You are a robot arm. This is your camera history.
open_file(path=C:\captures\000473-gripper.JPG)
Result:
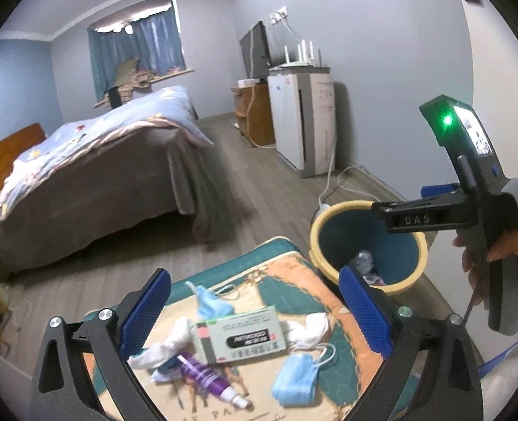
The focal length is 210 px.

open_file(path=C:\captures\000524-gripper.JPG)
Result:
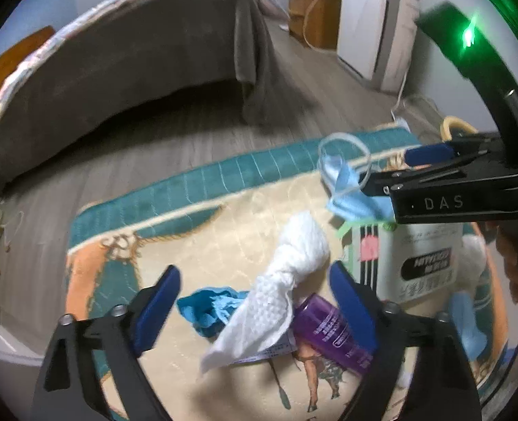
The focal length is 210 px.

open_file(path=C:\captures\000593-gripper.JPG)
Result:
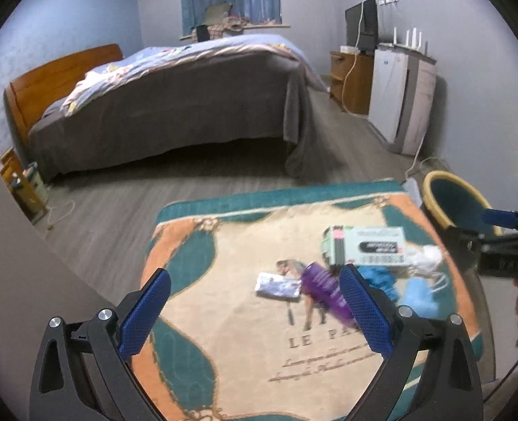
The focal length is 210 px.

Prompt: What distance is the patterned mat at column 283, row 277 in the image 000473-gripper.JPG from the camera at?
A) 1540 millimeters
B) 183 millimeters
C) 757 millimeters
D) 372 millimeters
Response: D) 372 millimeters

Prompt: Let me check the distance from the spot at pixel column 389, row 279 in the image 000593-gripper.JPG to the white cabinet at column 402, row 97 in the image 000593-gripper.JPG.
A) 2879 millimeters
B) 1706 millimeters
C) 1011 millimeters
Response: C) 1011 millimeters

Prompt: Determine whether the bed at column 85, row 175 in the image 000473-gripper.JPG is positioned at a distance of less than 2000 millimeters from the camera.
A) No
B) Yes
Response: B) Yes

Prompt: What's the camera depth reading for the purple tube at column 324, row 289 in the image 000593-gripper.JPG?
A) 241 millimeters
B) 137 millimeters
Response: A) 241 millimeters

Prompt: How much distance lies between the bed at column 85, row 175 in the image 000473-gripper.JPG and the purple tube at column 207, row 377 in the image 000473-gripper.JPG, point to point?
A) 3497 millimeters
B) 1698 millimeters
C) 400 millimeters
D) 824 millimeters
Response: D) 824 millimeters

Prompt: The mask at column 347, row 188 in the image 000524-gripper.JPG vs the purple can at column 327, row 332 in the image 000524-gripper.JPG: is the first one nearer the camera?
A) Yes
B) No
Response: B) No

